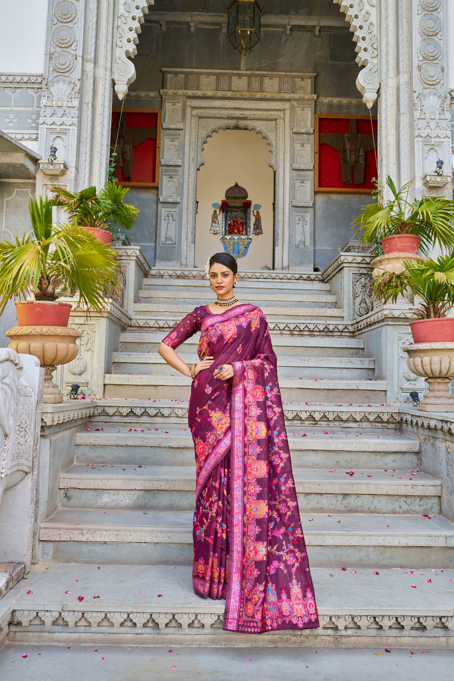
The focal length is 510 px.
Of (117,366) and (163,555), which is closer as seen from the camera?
(163,555)

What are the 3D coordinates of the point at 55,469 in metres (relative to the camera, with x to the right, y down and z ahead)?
(-0.95, 0.71, 2.81)

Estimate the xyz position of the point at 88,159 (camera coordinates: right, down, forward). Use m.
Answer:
(-1.48, -1.93, 5.40)

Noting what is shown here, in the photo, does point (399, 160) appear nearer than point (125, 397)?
No

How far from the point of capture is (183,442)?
3.22 metres

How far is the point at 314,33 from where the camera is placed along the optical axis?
8.58m

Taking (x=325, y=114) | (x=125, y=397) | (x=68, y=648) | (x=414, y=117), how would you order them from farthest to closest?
1. (x=325, y=114)
2. (x=414, y=117)
3. (x=125, y=397)
4. (x=68, y=648)

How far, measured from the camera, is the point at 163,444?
3.23 meters

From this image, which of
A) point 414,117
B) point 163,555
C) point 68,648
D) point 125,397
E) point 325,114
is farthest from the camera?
point 325,114

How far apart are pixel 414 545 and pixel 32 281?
2553mm

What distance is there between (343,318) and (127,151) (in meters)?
5.07

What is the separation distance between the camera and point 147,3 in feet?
18.9

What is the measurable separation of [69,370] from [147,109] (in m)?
6.07

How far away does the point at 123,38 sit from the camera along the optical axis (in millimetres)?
5605

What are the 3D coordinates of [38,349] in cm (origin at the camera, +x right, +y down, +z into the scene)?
(-113, 5, 304)

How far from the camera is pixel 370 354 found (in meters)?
4.66

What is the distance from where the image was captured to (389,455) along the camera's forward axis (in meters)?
3.26

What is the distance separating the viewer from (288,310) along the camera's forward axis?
17.9ft

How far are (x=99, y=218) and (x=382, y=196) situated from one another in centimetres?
294

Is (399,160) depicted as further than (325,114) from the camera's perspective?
No

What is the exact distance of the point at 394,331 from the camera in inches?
168

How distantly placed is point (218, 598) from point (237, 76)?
8.61m

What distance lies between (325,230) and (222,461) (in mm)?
7026
